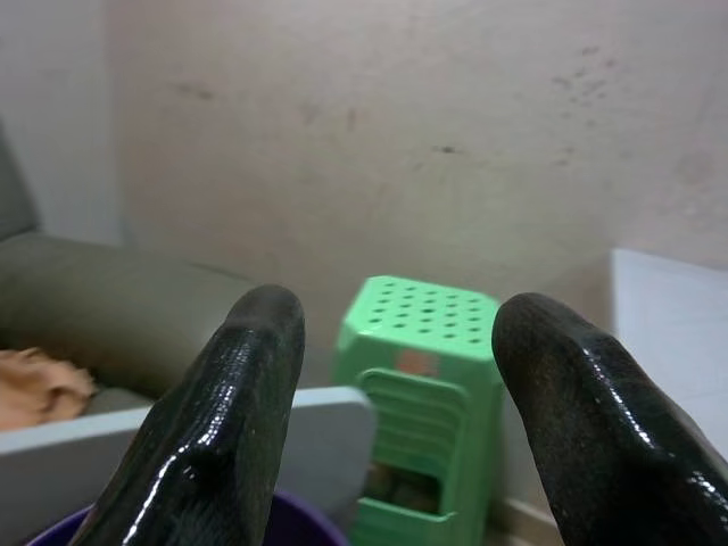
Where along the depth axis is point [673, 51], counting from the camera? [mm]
Roughly 796 millimeters.
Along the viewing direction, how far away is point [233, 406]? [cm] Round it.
Somewhere near 6 centimeters.
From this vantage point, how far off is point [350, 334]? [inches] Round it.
29 inches, roughly.
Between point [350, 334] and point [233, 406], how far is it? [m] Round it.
0.67 meters or so.
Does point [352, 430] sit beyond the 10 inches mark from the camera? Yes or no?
yes
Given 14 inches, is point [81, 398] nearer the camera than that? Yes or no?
no
